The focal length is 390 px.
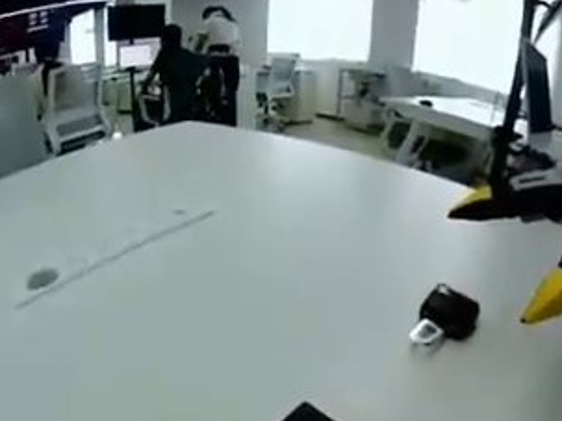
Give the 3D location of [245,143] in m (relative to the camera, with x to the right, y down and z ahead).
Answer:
(-0.082, -0.160, 0.923)

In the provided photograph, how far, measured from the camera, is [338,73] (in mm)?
4604

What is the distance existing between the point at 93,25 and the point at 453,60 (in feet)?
17.249

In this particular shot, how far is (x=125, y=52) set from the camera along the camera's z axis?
351.9 cm

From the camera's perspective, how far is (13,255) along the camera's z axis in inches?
17.71

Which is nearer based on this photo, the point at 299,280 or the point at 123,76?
the point at 299,280

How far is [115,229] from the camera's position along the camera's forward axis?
1.679 feet

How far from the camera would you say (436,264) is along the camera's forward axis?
0.446 metres

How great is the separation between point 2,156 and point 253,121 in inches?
138.39

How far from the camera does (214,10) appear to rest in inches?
146.11

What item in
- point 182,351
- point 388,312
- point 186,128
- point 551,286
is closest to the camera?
point 551,286

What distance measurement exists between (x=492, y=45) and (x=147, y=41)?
344.6 centimetres

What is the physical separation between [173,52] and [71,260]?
293.8 cm

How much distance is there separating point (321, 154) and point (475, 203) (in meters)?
0.570

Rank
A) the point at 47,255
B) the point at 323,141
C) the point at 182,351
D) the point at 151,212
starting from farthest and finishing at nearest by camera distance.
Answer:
the point at 323,141 > the point at 151,212 > the point at 47,255 > the point at 182,351

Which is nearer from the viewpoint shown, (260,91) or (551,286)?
(551,286)

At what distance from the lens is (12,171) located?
0.835 m

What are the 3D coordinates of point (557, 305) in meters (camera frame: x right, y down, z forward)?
(0.210, 0.059, 0.237)

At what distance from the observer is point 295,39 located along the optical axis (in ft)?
16.192

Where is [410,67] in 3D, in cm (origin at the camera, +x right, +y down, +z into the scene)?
(143.9, -167.7, 410.4)

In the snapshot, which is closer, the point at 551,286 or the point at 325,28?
the point at 551,286

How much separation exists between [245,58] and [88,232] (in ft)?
17.892

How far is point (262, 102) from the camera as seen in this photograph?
436.2 centimetres
